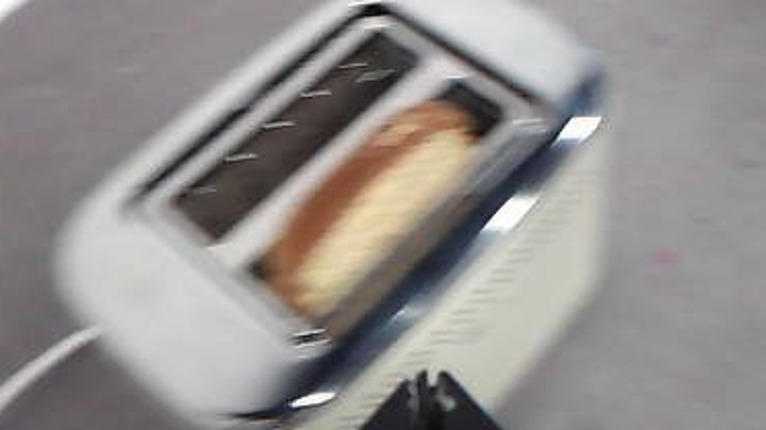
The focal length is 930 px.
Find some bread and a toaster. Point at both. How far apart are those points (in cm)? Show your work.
Bread: pixel (406, 167), depth ≈ 37.7 cm
Toaster: pixel (270, 348), depth ≈ 37.3 cm
Gap across the image ≈ 9.1 cm
Depth gap = 37.7 − 37.3 = 0.4 cm
Total distance = √(gap across the image² + depth gap²) = √(9.1² + 0.4²) = 9.1 cm
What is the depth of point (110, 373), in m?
0.580
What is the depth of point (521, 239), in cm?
41.4
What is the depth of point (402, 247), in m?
0.392
